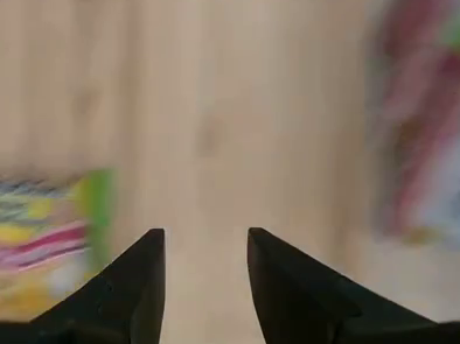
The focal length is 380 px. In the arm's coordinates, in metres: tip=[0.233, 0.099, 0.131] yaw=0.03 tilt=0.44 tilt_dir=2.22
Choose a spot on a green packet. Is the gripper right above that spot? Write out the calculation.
Green packet: at (8, 245)
Going straight down, the gripper lands at: (248, 205)
Error right in the image ~ -0.153 m
Error up in the image ~ -0.027 m
Image right, in the arm's axes = (cos(yaw), sin(yaw)) = (cos(0.03), sin(0.03)) = (1.000, 0.030)
Image up, in the arm's axes = (-sin(yaw), cos(yaw)) = (-0.030, 1.000)
Move = error right * image right + error up * image up = -0.153 * (1.000, 0.030) + (-0.027) * (-0.030, 1.000) = (-0.152, -0.032) m
Goal = tip + move = (0.233, 0.099) + (-0.152, -0.032) = (0.081, 0.067) m
Distance to move = sqrt((-0.152)**2 + (-0.032)**2) = 0.155 m
Lined up (within 0.02 m)? 0.155 >= 0.02, so no
